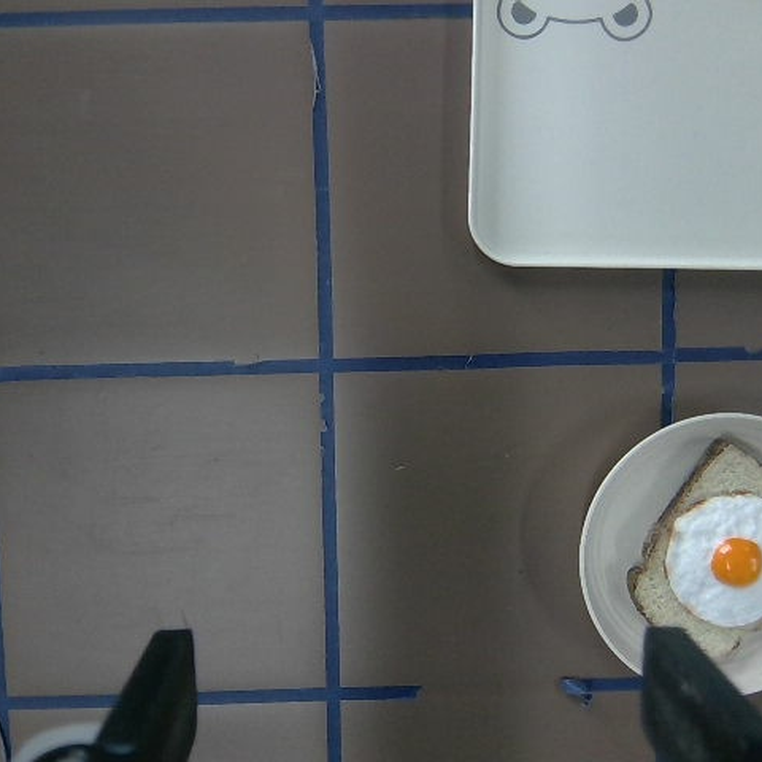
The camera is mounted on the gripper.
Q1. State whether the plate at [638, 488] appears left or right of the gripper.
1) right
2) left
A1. 1)

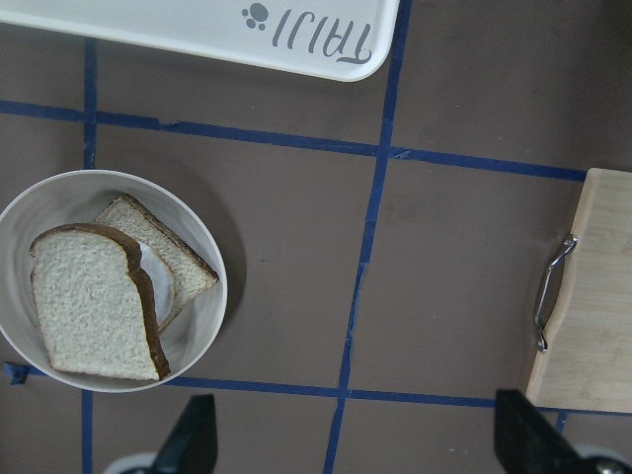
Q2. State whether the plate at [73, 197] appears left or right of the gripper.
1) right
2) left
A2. 2)

